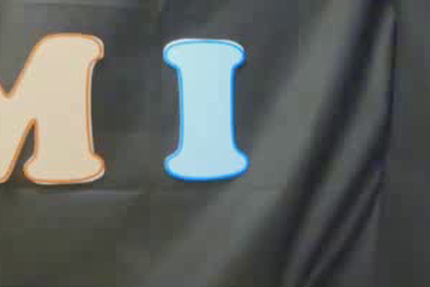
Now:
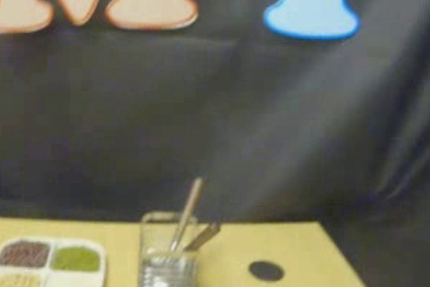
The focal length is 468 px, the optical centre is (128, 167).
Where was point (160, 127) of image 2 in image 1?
[78, 269]
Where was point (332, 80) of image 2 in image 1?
[229, 214]
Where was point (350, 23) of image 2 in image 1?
[241, 163]
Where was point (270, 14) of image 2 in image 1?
[170, 163]
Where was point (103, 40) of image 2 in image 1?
[21, 196]
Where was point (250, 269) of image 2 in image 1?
out of view
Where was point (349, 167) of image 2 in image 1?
out of view
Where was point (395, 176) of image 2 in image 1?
out of view
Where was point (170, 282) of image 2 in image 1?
out of view
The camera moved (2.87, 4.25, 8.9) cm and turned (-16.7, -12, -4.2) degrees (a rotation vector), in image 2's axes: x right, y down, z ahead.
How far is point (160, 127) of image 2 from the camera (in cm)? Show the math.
Same point in image 1: (78, 269)
Lens distortion: too large to triangulate
Depth by eye ≈ 81.9 cm
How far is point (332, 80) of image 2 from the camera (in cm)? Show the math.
Same point in image 1: (229, 214)
Lens distortion: too large to triangulate
Depth by eye ≈ 76.3 cm
